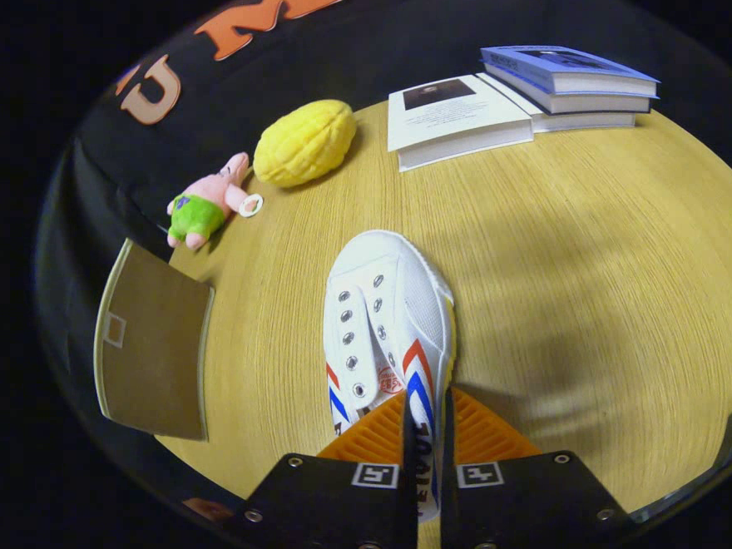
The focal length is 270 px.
Distance, point (630, 183) to point (633, 209)?
a: 7 mm
b: 23 mm
c: 41 mm
d: 13 mm
-> c
Is it the case that point (582, 423) lies farther from the camera than point (422, 101)?
a: Yes
b: No
-> b
How long would a straight line from point (323, 136) to point (556, 218) be?
a: 300 mm
b: 471 mm
-> a
Looking at this photo, what's the depth of point (633, 209)?
a: 141 mm
b: 67 mm
c: 32 mm
-> a
point (323, 136) vs point (630, 183), which is further away
a: point (323, 136)
b: point (630, 183)
-> a
How far is point (422, 101) to point (582, 423)?
a: 470 mm
b: 668 mm
c: 330 mm
d: 232 mm
-> a
how far away is point (556, 218) from the camera in this shot
a: 178 mm
b: 285 mm
-> a
